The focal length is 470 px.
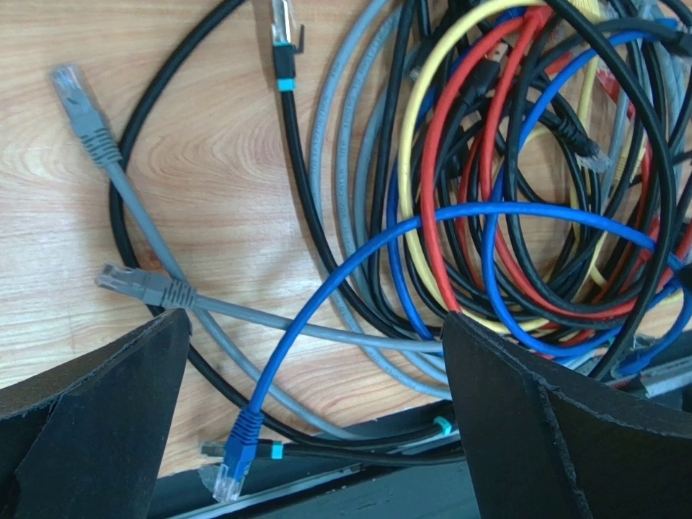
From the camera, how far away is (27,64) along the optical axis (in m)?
0.19

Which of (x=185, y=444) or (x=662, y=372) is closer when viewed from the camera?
(x=185, y=444)

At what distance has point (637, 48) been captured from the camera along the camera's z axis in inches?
11.22

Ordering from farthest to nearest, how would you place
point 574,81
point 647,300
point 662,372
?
point 662,372, point 574,81, point 647,300

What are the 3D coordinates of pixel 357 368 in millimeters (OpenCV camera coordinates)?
(6, 65, 280)

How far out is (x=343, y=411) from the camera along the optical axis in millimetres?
281

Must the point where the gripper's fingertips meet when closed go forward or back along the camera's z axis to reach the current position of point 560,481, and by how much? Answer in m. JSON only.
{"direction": "back", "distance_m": 0.070}

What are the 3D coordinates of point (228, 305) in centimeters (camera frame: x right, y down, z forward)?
(-5.6, 2.2, 21.8)

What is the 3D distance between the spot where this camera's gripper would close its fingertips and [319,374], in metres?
0.13

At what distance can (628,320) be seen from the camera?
0.905ft

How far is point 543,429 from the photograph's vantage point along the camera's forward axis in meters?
0.08

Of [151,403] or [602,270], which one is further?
[602,270]

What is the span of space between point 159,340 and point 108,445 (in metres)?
0.03

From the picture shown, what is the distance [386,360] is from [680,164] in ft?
0.88

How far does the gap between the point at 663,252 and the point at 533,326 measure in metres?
0.08

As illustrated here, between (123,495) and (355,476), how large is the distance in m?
0.23

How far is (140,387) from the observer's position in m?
0.10

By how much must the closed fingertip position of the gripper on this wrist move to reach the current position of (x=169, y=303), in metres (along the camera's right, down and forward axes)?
(-0.071, 0.000, 0.062)

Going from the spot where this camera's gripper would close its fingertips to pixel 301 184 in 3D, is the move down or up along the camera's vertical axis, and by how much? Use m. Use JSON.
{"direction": "up", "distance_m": 0.059}

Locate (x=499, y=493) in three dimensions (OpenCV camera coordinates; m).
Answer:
(0.033, 0.051, 0.103)

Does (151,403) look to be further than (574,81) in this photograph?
No

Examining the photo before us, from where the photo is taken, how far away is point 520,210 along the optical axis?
233 mm

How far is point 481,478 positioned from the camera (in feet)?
0.37

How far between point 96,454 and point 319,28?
0.736 ft

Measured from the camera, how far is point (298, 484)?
284mm

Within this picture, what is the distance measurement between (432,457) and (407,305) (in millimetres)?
117

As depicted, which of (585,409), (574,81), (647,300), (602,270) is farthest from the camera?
(602,270)
